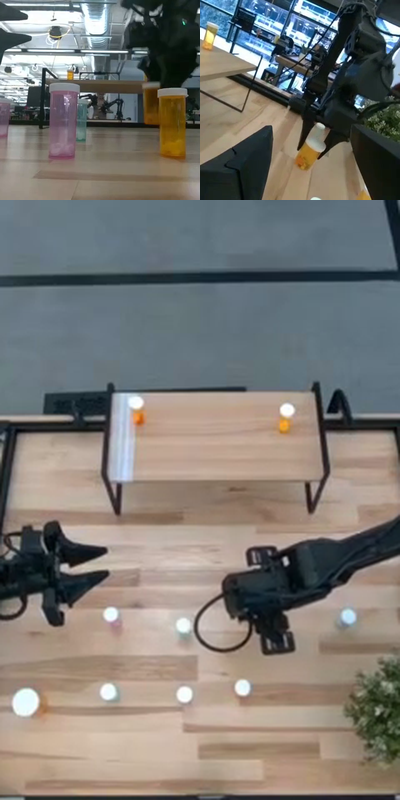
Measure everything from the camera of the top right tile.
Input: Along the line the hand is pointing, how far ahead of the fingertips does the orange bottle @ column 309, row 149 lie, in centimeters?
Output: 21.7 cm
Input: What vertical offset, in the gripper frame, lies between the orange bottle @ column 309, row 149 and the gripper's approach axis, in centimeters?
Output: 16.3 cm down
